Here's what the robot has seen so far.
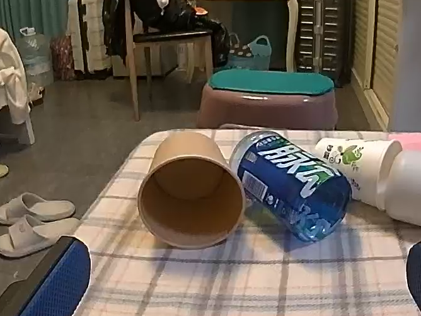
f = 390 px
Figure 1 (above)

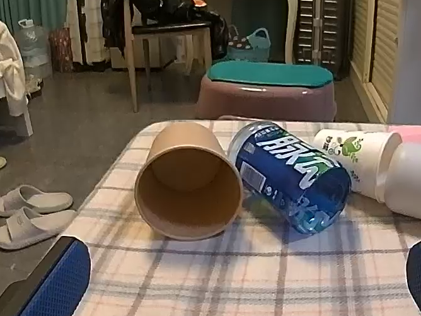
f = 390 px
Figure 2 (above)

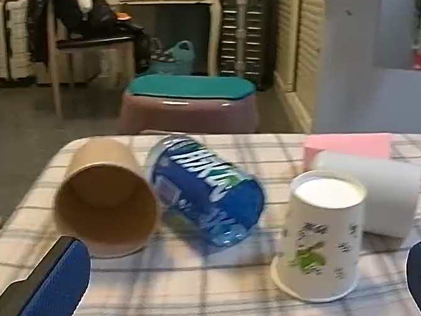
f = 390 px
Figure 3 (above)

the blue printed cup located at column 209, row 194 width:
2.5 inches
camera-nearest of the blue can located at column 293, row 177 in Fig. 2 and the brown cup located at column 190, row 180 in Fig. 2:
the blue can
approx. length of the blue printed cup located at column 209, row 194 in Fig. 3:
4.5 inches
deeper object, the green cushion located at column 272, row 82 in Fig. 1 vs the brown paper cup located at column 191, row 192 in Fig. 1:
the green cushion
